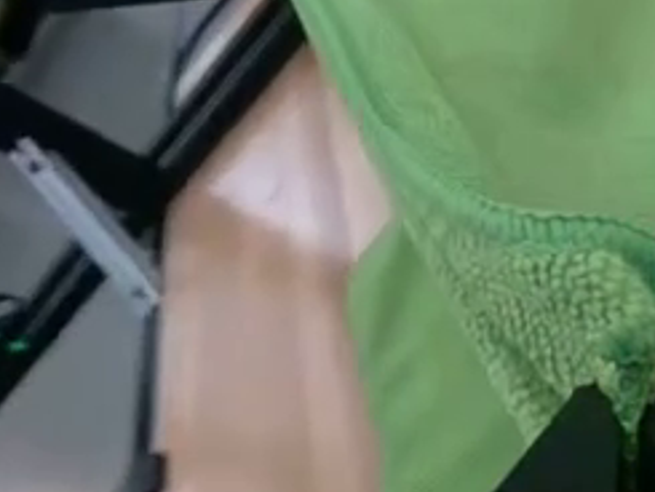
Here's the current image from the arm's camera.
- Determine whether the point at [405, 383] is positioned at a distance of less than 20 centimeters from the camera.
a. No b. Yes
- a
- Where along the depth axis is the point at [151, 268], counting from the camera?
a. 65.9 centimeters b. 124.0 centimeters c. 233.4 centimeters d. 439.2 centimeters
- a
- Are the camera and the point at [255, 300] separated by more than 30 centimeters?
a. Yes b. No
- a
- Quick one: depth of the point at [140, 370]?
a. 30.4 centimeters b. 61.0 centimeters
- b
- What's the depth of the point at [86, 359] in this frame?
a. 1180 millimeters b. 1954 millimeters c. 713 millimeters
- c
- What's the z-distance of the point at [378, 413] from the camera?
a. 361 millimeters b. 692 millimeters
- a
